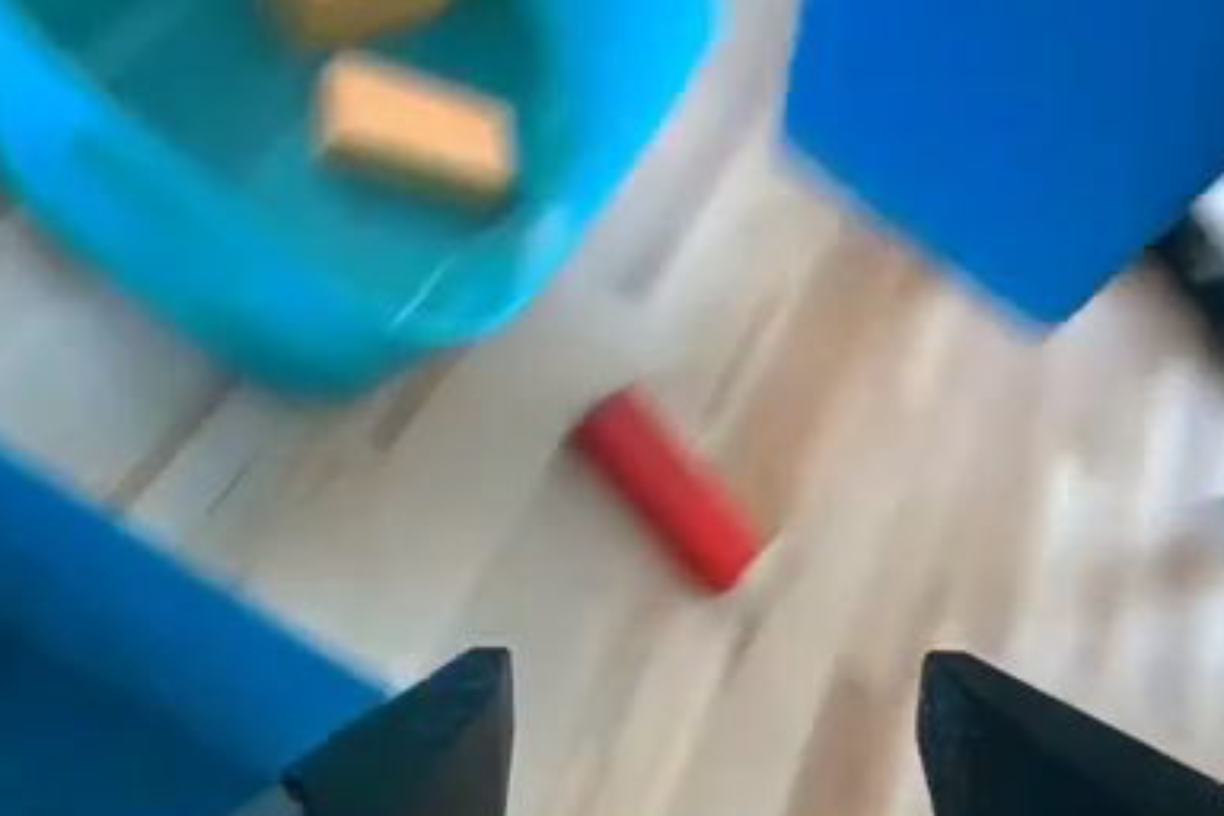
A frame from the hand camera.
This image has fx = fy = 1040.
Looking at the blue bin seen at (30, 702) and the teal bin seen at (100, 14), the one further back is the teal bin.
